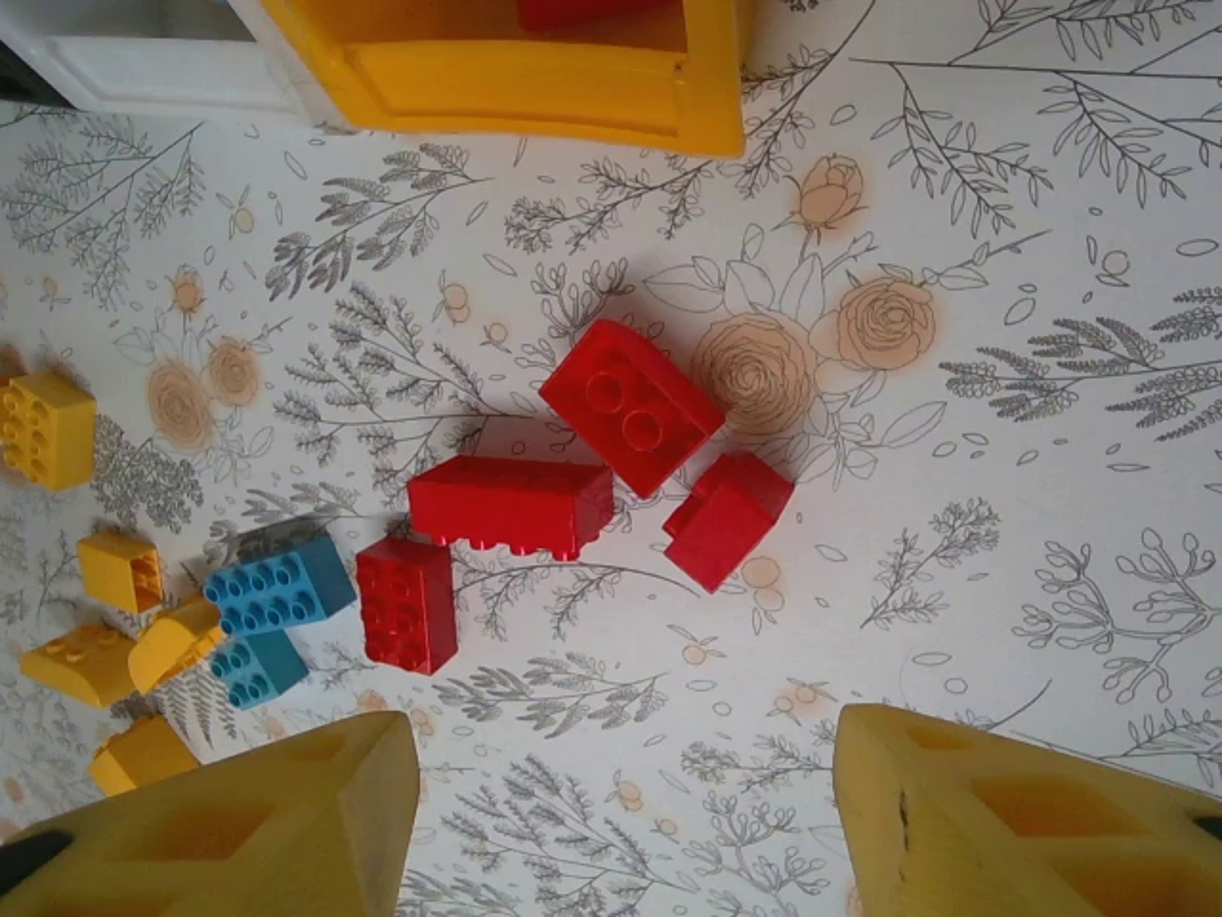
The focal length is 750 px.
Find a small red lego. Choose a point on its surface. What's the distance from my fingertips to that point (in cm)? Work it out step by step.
Where the fingertips would meet: at (626, 742), depth ≈ 9.3 cm
Small red lego: at (736, 501), depth ≈ 21.0 cm
Forward = object depth - fingertip depth = 21.0 - 9.3 = 11.7 cm
Right of the fingertips ≈ 3.2 cm
Down from the fingertips ≈ -2.3 cm
Distance = √(forward² + right² + down²) = √(11.7² + 3.2² + (-2.3)²) = 12.3 cm
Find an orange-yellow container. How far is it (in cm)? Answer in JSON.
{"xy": [646, 77], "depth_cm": 17.5}
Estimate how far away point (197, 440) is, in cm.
33.6
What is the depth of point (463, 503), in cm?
24.6
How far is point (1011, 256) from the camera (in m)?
0.194
